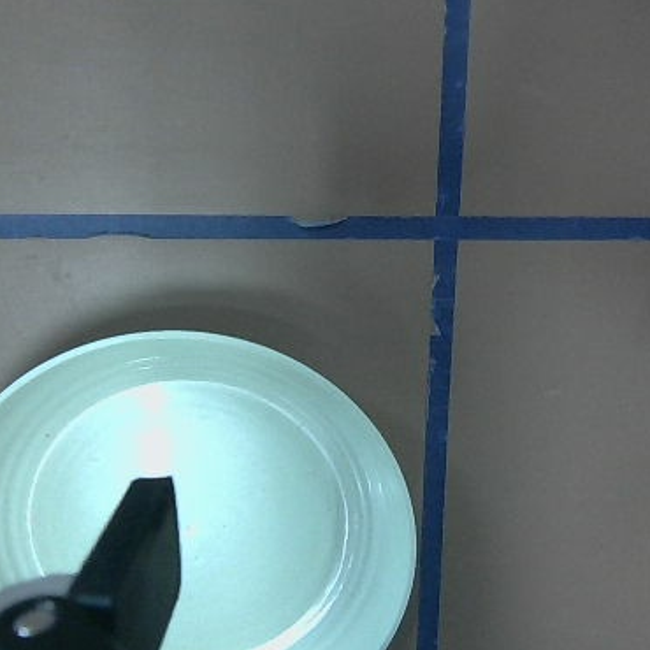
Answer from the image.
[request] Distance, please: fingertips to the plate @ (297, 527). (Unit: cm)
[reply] about 21.6cm
